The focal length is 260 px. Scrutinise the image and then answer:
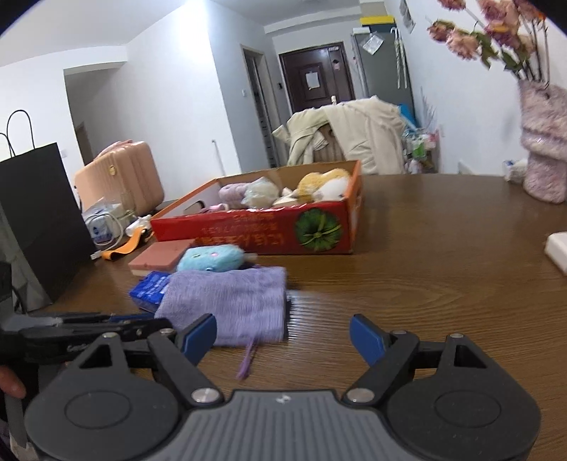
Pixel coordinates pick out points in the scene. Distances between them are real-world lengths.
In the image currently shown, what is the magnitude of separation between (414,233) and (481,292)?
138 millimetres

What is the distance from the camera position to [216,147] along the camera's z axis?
279.2 cm

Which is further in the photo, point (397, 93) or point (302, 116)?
point (397, 93)

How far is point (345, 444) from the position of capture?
38mm

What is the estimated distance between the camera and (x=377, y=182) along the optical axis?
541mm

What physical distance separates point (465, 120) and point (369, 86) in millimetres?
1871

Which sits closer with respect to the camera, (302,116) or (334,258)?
(334,258)

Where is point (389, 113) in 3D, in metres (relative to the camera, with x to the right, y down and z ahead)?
(0.420, -0.573, 0.893)

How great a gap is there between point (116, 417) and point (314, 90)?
4.954 metres

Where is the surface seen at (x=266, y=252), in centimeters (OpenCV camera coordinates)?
(-2.6, -0.5, 35.2)

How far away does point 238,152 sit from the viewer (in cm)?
282.7

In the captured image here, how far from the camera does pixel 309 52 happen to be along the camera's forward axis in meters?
3.572

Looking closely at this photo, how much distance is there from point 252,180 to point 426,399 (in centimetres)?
54.6

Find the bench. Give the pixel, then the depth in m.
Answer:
[443, 284], 0.233 m

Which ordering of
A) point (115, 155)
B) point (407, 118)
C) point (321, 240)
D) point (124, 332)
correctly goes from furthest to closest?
point (407, 118)
point (115, 155)
point (321, 240)
point (124, 332)

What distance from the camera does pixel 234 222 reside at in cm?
34.1

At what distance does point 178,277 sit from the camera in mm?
267

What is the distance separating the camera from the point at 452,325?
0.616ft
